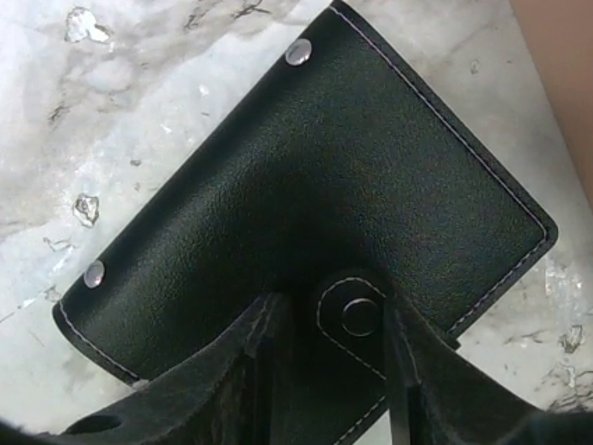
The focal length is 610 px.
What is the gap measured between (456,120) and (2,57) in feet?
0.369

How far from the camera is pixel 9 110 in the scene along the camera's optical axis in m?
0.159

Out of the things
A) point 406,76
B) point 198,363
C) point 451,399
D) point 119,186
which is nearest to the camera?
point 451,399

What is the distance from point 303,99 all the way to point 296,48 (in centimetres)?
1.2

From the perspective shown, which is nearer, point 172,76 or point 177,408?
point 177,408

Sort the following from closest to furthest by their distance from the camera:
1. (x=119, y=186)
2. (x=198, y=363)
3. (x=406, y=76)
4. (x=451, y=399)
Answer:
1. (x=451, y=399)
2. (x=198, y=363)
3. (x=406, y=76)
4. (x=119, y=186)

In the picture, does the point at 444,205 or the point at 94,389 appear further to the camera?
the point at 94,389

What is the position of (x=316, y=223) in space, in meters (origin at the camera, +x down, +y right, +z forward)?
(0.000, 0.005, 0.147)

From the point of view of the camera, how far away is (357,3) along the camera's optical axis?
151 mm

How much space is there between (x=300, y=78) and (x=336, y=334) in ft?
0.204

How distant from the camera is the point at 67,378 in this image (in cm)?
17.1

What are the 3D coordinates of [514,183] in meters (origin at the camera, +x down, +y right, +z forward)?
(-0.010, 0.053, 0.144)

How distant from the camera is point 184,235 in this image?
149 millimetres

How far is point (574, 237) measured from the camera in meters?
0.160

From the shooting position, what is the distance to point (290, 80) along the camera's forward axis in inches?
5.57

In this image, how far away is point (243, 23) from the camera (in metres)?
0.153

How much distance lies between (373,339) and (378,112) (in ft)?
0.184

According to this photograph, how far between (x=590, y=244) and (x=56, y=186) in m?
0.143

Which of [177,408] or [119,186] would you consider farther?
[119,186]

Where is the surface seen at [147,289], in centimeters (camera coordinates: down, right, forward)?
(1.6, -3.6, 15.1)

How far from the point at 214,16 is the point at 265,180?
0.044m

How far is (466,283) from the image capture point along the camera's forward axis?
14.8 cm

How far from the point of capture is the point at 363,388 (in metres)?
0.155
